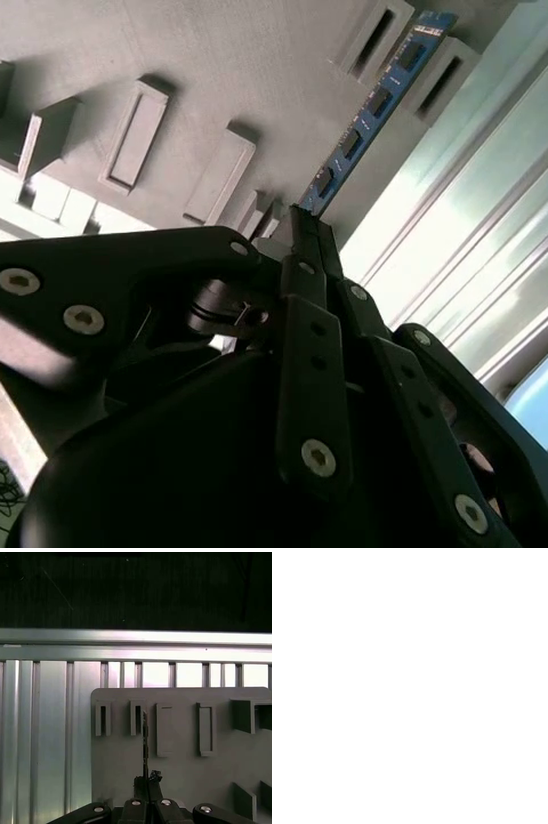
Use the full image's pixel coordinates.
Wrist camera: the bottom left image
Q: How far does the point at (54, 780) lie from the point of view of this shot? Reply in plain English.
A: It's about 25.3 centimeters away.
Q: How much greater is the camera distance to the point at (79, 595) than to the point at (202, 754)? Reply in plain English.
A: Around 82.6 centimeters, I think.
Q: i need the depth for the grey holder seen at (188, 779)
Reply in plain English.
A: The camera is 25.4 centimeters from the grey holder seen at (188, 779).
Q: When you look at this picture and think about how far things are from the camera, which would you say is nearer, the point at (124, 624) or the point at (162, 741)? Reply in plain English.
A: The point at (162, 741) is closer.
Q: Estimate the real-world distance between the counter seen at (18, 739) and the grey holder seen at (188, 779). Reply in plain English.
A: They're about 19.9 centimeters apart.
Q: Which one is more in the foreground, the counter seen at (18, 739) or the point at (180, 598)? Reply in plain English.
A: I'd say the counter seen at (18, 739).
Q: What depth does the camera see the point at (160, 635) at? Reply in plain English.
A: Roughly 26.1 centimeters from the viewpoint.
